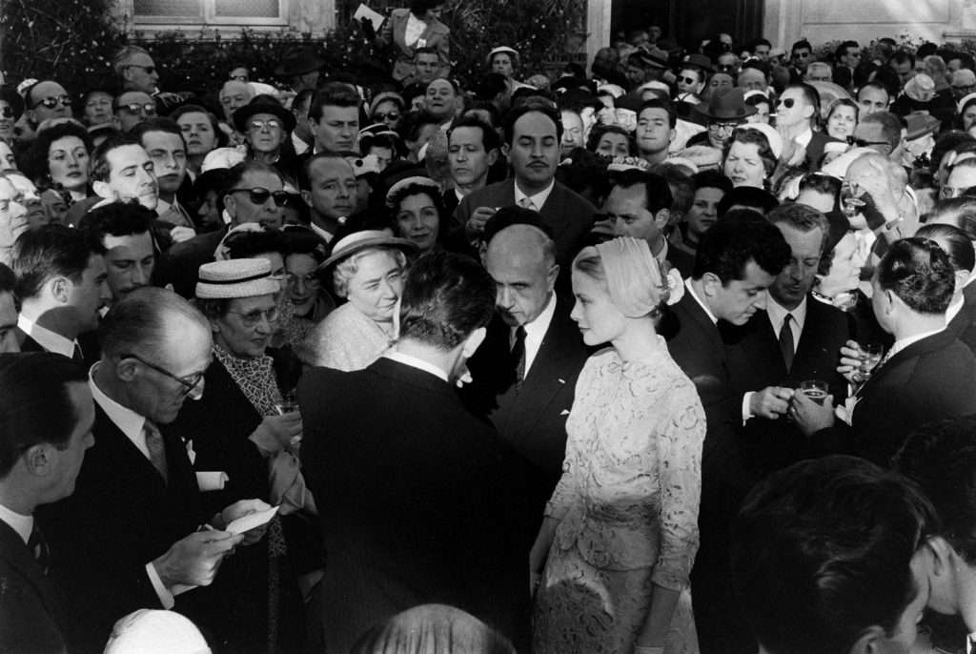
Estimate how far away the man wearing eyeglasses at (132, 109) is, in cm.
683.6
